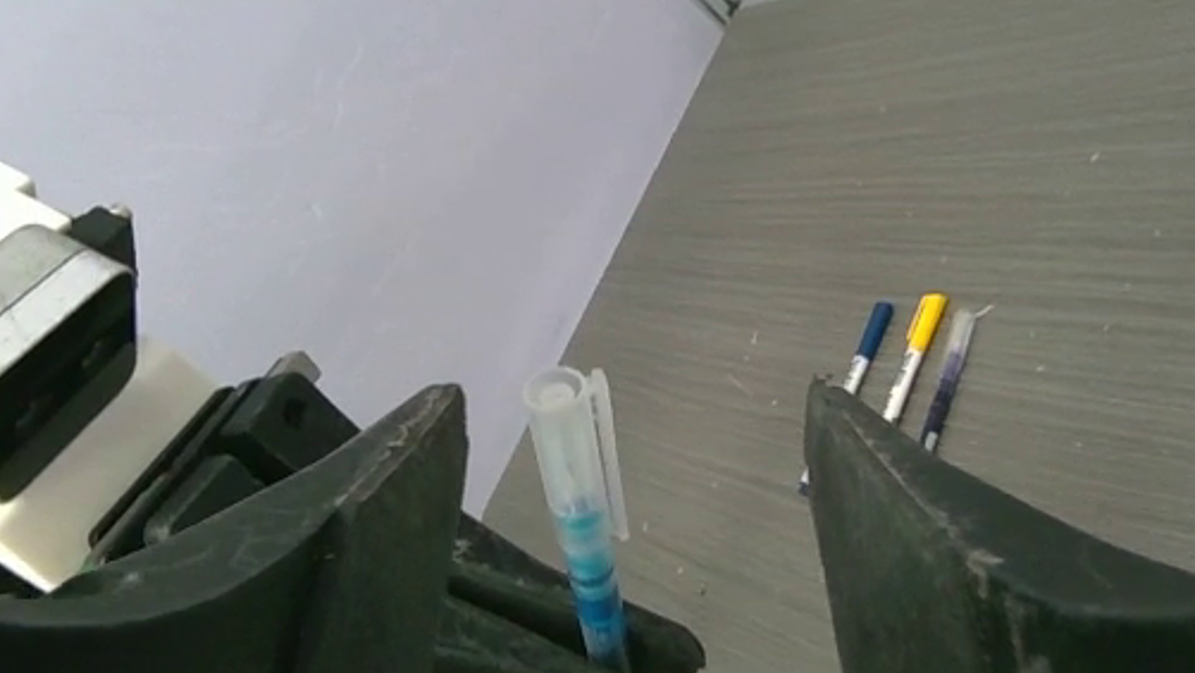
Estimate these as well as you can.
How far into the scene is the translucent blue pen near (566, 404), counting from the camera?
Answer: 0.16 m
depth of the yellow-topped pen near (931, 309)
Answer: 0.60 m
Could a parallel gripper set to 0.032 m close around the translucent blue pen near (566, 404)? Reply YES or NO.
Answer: YES
